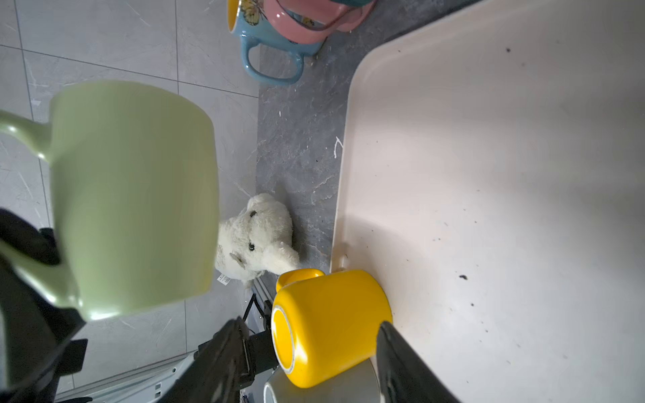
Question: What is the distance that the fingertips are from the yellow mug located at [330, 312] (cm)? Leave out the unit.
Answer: 10.7

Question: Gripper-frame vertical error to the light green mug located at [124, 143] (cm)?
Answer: up by 6.3

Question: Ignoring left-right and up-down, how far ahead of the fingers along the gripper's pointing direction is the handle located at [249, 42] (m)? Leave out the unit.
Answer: 0.269

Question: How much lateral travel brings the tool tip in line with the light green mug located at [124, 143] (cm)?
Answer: left by 8.3

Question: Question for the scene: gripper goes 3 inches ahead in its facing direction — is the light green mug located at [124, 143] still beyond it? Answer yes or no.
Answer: no

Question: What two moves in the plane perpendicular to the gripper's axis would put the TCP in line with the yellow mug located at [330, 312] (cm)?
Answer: right by 2.1 and down by 7.8

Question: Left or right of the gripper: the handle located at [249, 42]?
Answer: left

